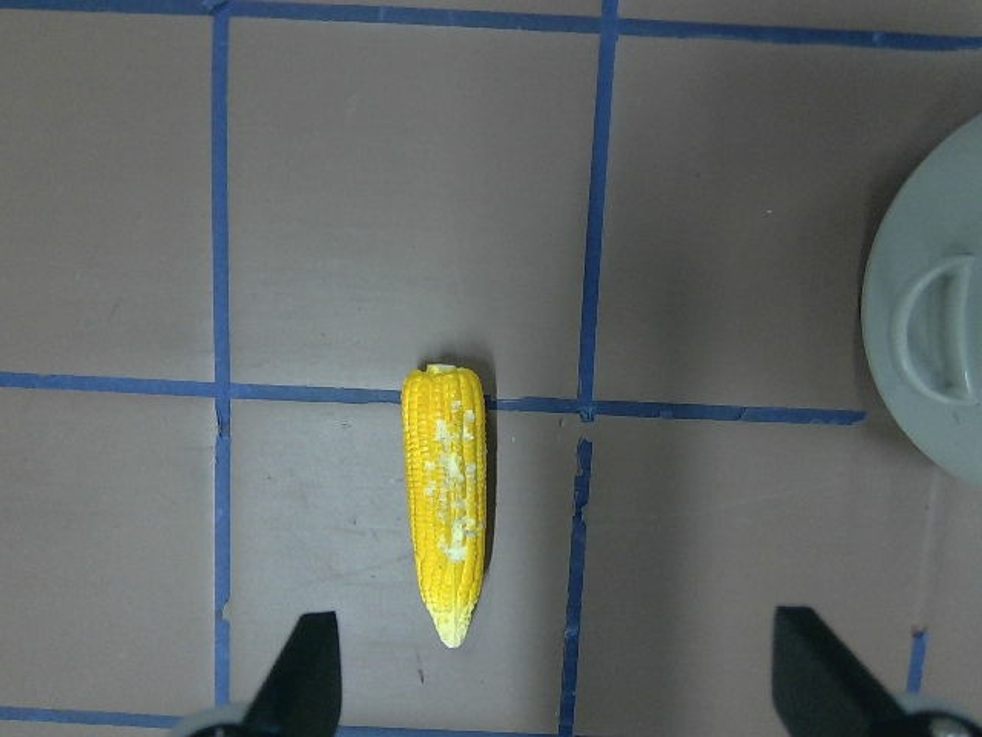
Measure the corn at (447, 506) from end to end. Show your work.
Physical size ≈ 18.2 cm
Endpoints: (440, 365), (455, 647)
Size in the image = √((455 - 440)² + (647 - 365)²) = 282 px
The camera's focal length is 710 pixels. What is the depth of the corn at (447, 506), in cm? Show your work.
Depth = focal length × physical size / size in the image = 710 × 18.2 / 282 = 45.8 cm
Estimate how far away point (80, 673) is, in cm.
49.1
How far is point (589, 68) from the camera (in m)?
0.44
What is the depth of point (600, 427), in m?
0.47
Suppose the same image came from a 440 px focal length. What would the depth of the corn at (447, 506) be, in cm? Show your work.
Depth = focal length × physical size / size in the image = 440 × 18.2 / 282 = 28.4 cm
